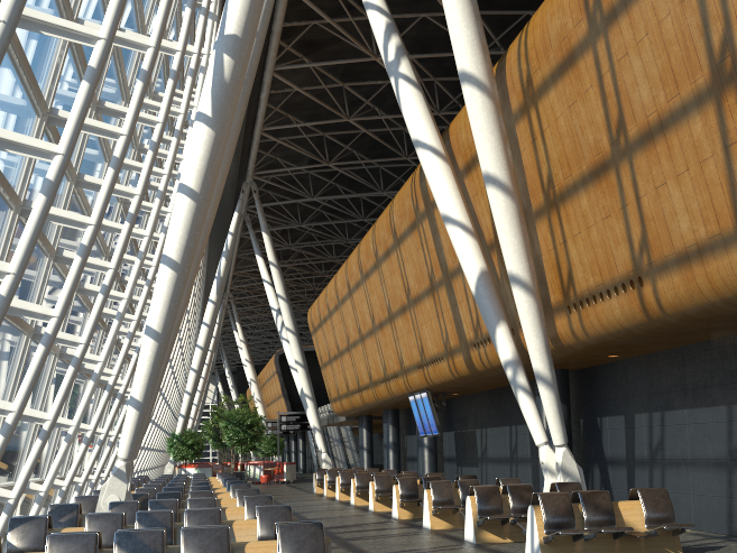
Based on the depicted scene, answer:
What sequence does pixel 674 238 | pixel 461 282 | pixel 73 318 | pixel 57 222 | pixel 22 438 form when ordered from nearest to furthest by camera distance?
1. pixel 57 222
2. pixel 674 238
3. pixel 22 438
4. pixel 73 318
5. pixel 461 282

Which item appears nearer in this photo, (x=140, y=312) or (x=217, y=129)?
(x=217, y=129)

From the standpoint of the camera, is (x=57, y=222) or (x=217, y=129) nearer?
(x=57, y=222)

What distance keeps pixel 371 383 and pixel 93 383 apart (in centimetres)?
1873

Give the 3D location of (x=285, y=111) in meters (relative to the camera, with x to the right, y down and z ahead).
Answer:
(-3.75, -7.48, 45.90)

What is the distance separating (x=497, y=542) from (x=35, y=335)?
7387mm

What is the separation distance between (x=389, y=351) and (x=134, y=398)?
1527cm

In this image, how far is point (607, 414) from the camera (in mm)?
19196

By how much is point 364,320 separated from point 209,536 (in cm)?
2464

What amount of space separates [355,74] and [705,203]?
32326mm

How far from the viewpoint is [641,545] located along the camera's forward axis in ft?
40.1

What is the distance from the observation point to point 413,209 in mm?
23860

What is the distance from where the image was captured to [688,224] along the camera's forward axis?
12.0 metres

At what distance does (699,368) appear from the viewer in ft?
51.3

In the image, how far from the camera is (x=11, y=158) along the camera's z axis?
10768 millimetres

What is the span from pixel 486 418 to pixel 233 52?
1489 cm

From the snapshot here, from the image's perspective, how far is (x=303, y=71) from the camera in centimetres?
4133

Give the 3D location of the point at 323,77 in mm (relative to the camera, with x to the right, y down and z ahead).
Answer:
(-1865, -8336, 42494)

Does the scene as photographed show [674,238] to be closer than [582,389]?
Yes

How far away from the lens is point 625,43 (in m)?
12.5

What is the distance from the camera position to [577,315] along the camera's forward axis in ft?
52.2

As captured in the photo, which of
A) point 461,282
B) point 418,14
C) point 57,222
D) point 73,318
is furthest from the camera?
point 418,14

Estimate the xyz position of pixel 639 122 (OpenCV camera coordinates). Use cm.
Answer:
(346, -195, 1262)
